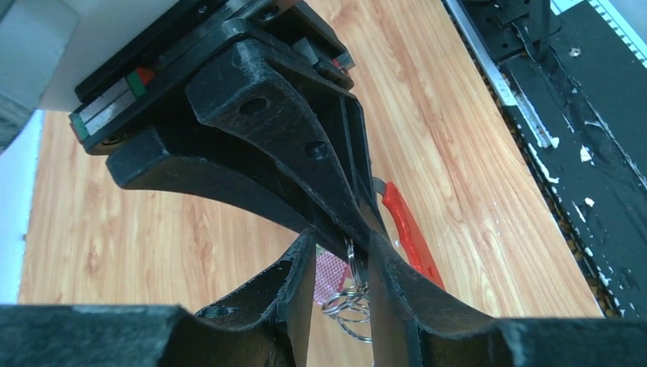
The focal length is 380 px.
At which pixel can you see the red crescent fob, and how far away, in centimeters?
(409, 235), 21.7 centimeters

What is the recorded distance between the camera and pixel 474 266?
324 mm

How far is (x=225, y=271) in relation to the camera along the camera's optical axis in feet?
1.426

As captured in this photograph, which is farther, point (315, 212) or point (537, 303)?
point (537, 303)

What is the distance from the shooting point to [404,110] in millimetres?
412

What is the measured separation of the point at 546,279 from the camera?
0.971 feet

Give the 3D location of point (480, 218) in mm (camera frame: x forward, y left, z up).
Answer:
(336, -144, -32)

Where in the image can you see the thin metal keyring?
(350, 299)

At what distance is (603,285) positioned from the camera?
27.9 centimetres

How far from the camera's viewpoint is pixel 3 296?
580 mm

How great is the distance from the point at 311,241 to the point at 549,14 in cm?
38.2

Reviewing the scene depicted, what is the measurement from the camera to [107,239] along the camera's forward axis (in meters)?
0.539

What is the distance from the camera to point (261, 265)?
417 millimetres

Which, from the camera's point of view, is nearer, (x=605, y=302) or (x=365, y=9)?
(x=605, y=302)

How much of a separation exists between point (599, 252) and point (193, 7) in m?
0.334

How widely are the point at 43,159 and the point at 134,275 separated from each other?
0.355 m

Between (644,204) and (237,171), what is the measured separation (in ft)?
1.078

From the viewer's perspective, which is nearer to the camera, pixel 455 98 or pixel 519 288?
pixel 519 288

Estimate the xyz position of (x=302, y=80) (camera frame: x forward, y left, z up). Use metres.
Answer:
(0.122, 0.007, 0.033)
